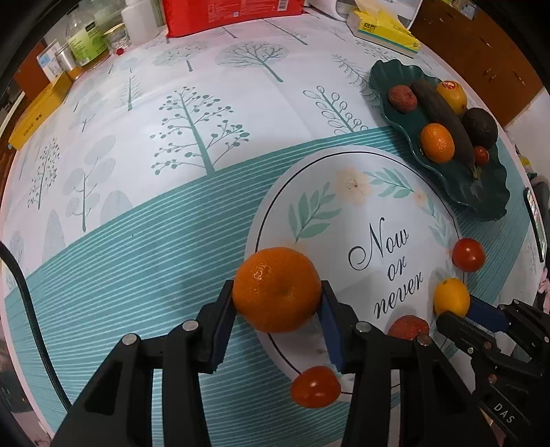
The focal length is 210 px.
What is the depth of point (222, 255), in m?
0.13
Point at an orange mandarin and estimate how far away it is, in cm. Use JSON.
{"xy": [277, 290], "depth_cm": 9.1}
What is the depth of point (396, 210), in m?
0.15
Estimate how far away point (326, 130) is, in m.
0.16
